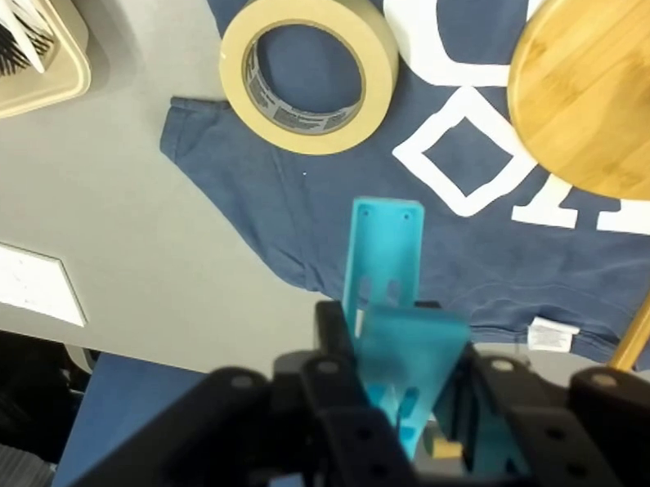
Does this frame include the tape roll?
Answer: Yes.
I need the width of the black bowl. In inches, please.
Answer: The camera can't see the black bowl from here.
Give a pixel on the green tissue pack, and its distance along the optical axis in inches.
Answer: I can't spot any green tissue pack.
